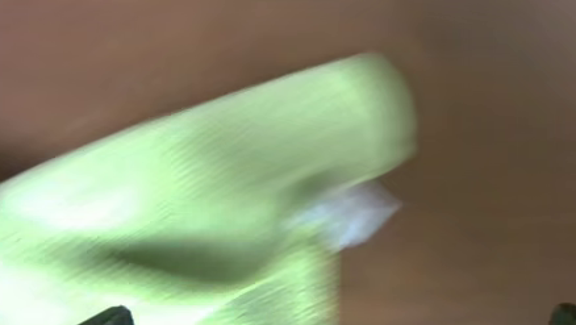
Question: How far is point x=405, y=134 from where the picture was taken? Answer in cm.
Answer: 19.3 cm

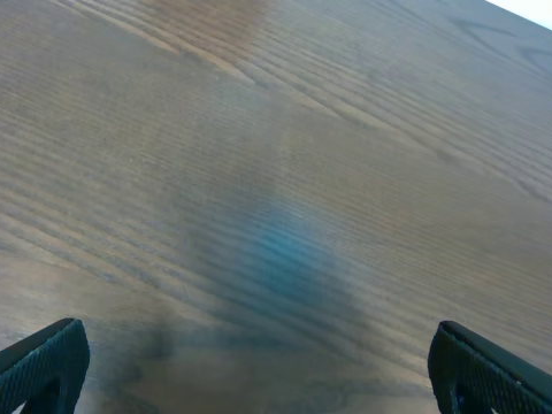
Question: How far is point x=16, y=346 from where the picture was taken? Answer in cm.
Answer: 7.2 cm

